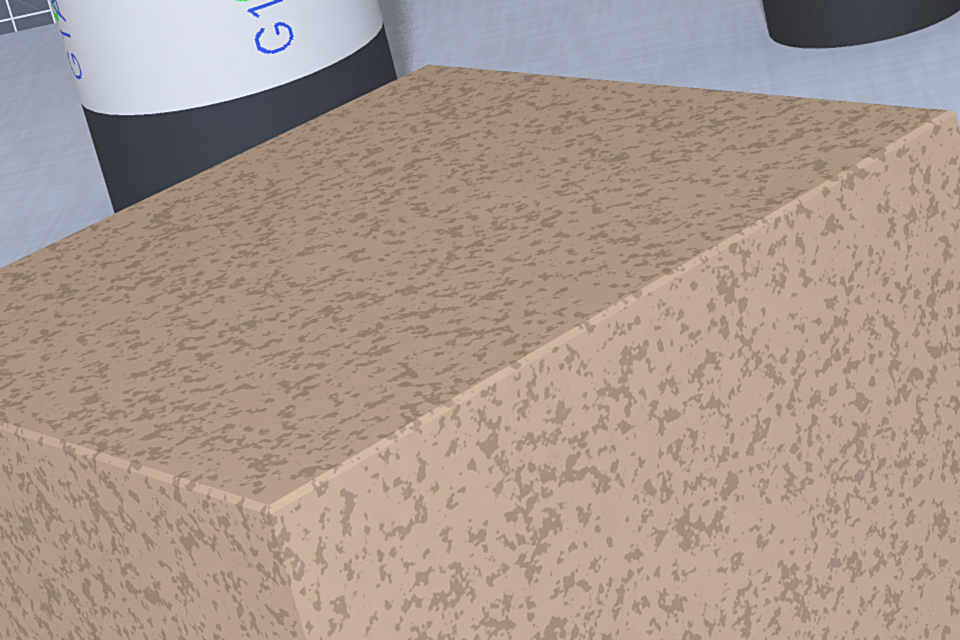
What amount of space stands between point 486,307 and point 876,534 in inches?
2.98

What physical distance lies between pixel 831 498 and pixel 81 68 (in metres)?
0.36

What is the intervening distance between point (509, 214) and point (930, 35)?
35.9 cm

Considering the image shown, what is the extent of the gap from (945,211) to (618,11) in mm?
441

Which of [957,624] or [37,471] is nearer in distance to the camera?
[37,471]

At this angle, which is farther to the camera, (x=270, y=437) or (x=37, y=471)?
(x=37, y=471)

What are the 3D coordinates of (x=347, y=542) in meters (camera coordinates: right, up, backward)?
(-0.017, -0.028, -0.316)

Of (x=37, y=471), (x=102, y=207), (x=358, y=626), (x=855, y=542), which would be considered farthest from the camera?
(x=102, y=207)

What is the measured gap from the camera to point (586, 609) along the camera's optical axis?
34.6cm

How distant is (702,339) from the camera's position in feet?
1.16

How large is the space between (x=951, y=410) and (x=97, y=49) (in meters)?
0.35

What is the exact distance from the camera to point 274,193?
42.3 centimetres

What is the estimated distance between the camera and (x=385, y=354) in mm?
345

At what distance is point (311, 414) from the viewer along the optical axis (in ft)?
1.09

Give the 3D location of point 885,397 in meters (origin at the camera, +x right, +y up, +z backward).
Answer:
(0.061, -0.012, -0.382)

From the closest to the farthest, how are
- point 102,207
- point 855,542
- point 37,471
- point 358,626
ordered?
point 358,626
point 37,471
point 855,542
point 102,207

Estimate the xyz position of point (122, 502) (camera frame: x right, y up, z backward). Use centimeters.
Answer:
(-4.7, -2.4, -33.6)

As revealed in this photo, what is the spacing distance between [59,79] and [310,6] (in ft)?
0.83

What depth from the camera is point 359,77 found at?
69.1 cm

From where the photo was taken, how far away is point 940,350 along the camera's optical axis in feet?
1.28

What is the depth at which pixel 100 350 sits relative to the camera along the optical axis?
0.37 metres

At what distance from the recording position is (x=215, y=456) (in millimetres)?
326
